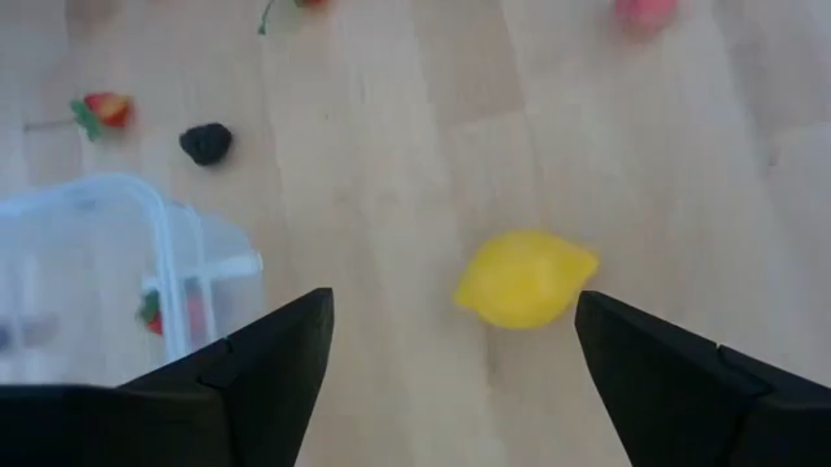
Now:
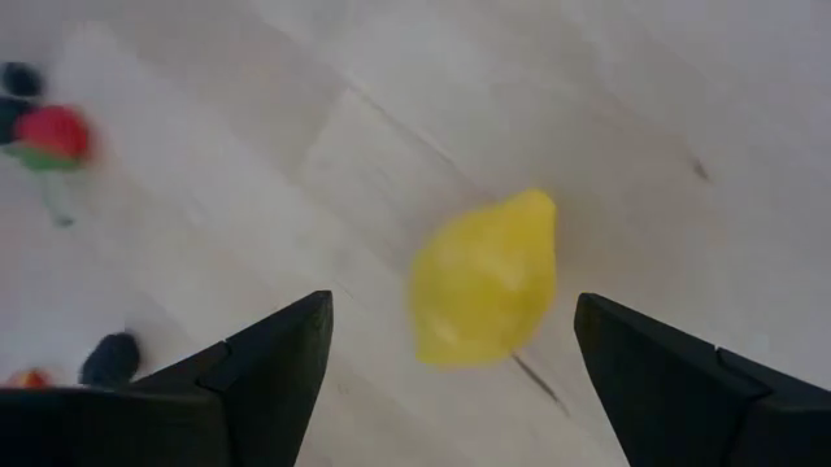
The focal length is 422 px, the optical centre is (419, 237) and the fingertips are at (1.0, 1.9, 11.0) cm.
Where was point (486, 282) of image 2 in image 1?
[531, 279]
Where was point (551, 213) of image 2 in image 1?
[592, 269]
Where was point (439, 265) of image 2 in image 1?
[500, 255]
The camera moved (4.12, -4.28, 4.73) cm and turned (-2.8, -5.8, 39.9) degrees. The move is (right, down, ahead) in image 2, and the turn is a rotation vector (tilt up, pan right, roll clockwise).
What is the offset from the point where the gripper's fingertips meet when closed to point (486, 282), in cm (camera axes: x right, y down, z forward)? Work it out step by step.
In image 1: (531, 279)
Lens distortion: small
With the camera's turn undone = (531, 279) rotated by (2.8, 5.8, -39.9) degrees = (569, 162)
Shift in y = 162 - 282 = -120 px
Pixels from centre = 162 - 237 = -75 px
Depth = (focal length * move down - pixels from centre * move ahead) / shift = (422 * (-4.28) - (-75) * 4.73) / (-120) = (-1806.16 - (-354.75)) / (-120) = -1451.41 / (-120) = 12.1 cm
Right of the camera = (x - centre x) * depth / focal length = (486 - 419) * 12.1 / 422 = 1.9 cm
Down from the camera = (y - centre y) * depth / focal length = (282 - 237) * 12.1 / 422 = 1.3 cm
From the fingertips = (right, down, depth) - fingertips = (1.9, 1.3, 12.1) - (1.0, 1.9, 11.0) = (0.9, -0.6, 1.1) cm
Would closing now pinch that exact spot? maybe
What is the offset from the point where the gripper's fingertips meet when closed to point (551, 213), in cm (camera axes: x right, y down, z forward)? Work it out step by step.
In image 1: (592, 269)
Lens distortion: small
With the camera's turn undone = (592, 269) rotated by (2.8, 5.8, -39.9) degrees = (614, 112)
Shift in y = 112 - 213 = -101 px
Pixels from centre = 112 - 237 = -125 px
Depth = (focal length * move down - pixels from centre * move ahead) / shift = (422 * (-4.28) - (-125) * 4.73) / (-101) = (-1806.16 - (-591.25)) / (-101) = -1214.91 / (-101) = 12.0 cm
Right of the camera = (x - centre x) * depth / focal length = (551 - 419) * 12.0 / 422 = 3.8 cm
Down from the camera = (y - centre y) * depth / focal length = (213 - 237) * 12.0 / 422 = -0.7 cm
From the fingertips = (right, down, depth) - fingertips = (3.8, -0.7, 12.0) - (1.0, 1.9, 11.0) = (2.8, -2.6, 1.0) cm
Would closing now pinch that exact spot? no
